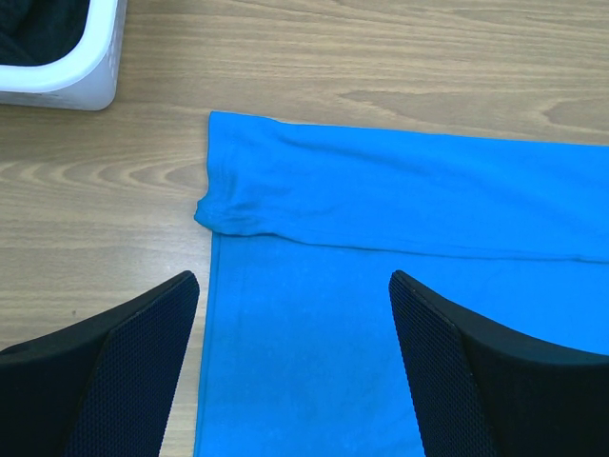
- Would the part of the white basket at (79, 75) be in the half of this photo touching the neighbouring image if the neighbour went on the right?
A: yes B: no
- B
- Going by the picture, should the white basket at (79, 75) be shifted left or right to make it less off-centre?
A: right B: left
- A
